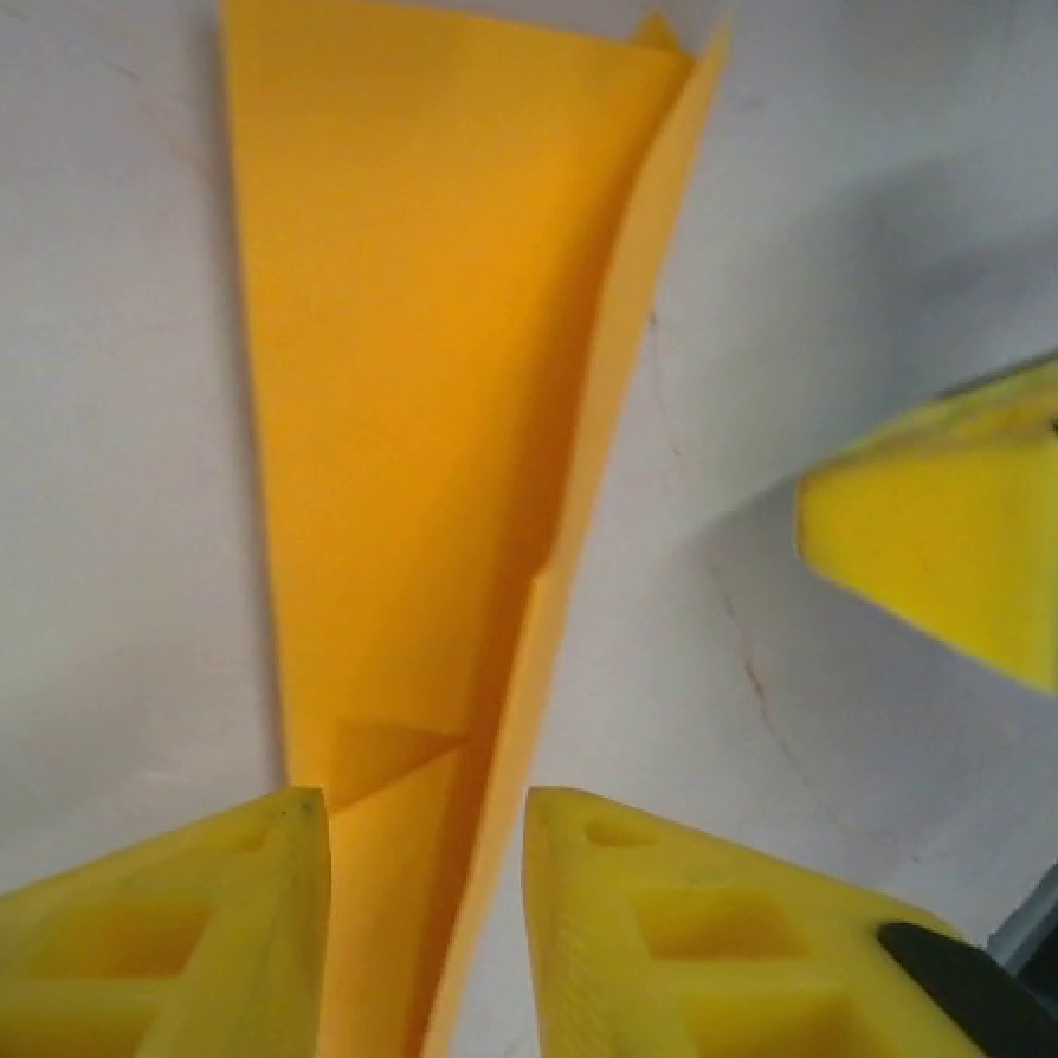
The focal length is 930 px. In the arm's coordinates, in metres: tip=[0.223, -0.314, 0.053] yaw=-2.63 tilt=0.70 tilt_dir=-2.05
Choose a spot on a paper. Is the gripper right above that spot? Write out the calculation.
Paper: pixel (460, 183)
Spot straight below the gripper: (264, 732)
Offset right in the image ≈ 0.030 m
Offset up in the image ≈ 0.074 m
Image right, in the arm's axes = (cos(yaw), sin(yaw)) = (cos(-2.63), sin(-2.63)) = (-0.872, -0.490)
Image up, in the arm's axes = (-sin(yaw), cos(yaw)) = (0.490, -0.872)
Move = offset right * image right + offset up * image up = 0.030 * (-0.872, -0.490) + 0.074 * (0.490, -0.872) = (0.010, -0.079) m
New position = tip + move = (0.223, -0.314) + (0.010, -0.079) = (0.233, -0.393) m
Distance to move = sqrt(0.010^2 + (-0.079)^2) = 0.080 m
Lined up (within 0.02 m)? 0.080 >= 0.02, so no
